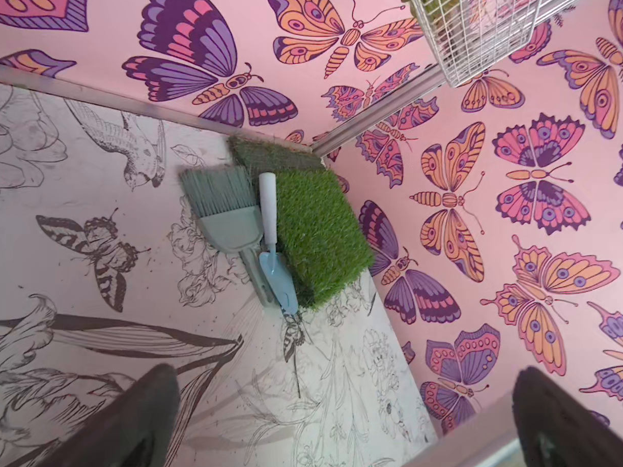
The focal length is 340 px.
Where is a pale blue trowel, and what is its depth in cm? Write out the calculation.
Location: (271, 262)
Opposite edges: (259, 174), (283, 312)
Span in the image = √((283 − 259)² + (312 − 174)²) = 140 px
Real span ≈ 19.2 cm
Depth = focal length × real span / span in the image = 340 × 19.2 / 140 = 46.6 cm
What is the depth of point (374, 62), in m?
0.65
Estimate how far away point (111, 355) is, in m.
0.28
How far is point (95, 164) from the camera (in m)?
0.34
